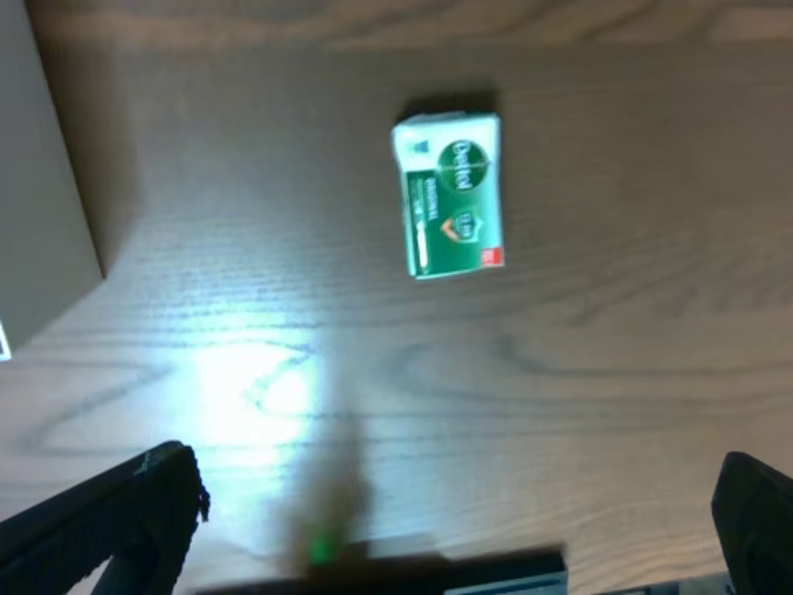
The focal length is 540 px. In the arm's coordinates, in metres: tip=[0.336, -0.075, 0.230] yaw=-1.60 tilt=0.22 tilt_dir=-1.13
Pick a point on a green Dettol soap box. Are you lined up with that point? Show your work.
Green Dettol soap box: pixel (445, 142)
Going straight down, the gripper lands at: (373, 222)
Gap right in the image: about 0.039 m
Gap up in the image: about 0.047 m
Image right, in the arm's axes = (cos(yaw), sin(yaw)) = (cos(-1.60), sin(-1.60)) = (-0.029, -1.000)
Image up, in the arm's axes = (-sin(yaw), cos(yaw)) = (1.000, -0.029)
Move = gap right * image right + gap up * image up = 0.039 * (-0.029, -1.000) + 0.047 * (1.000, -0.029) = (0.046, -0.040) m
Goal = tip + move = (0.336, -0.075) + (0.046, -0.040) = (0.382, -0.115) m
Distance to move = sqrt(0.046^2 + (-0.040)^2) = 0.061 m
Lined up (within 0.02 m)? 0.061 >= 0.02, so no
